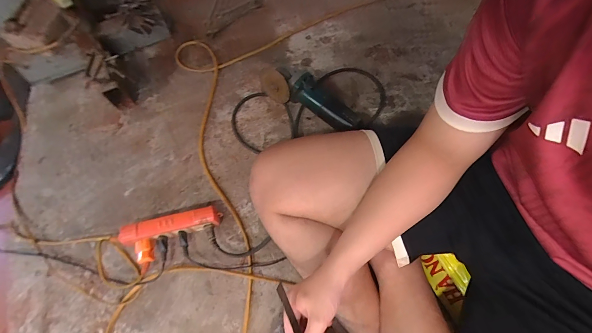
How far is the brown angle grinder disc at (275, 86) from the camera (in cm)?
68.5
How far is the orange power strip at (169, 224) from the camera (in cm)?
59.0
